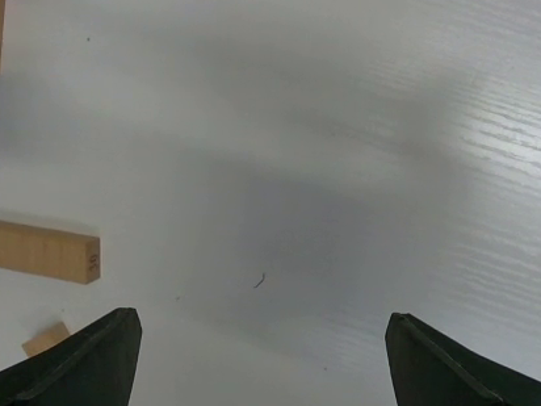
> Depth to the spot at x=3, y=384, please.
0.088m
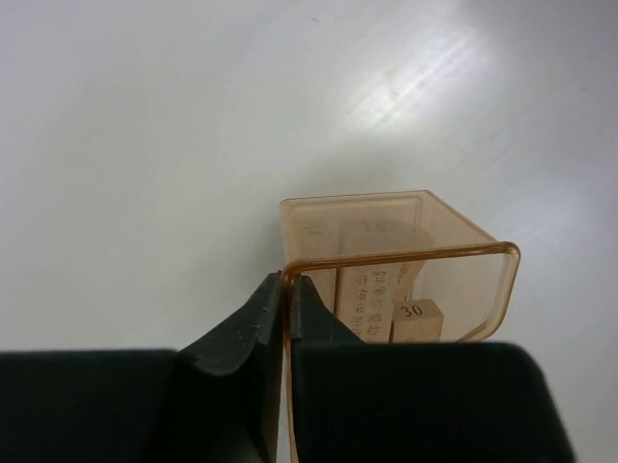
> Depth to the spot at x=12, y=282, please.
0.269m
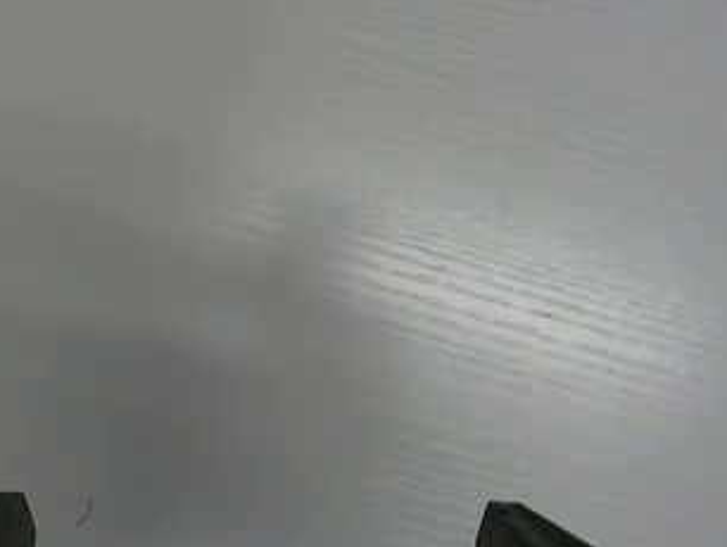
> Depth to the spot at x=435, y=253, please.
0.300m
